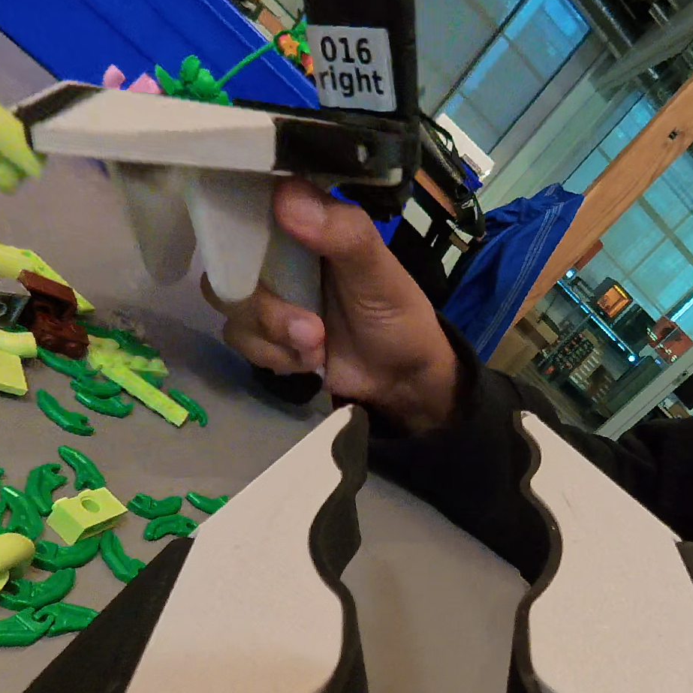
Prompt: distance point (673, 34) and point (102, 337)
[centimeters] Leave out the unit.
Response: 501

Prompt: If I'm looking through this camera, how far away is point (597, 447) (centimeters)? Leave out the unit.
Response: 38

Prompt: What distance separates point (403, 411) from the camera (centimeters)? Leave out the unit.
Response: 32

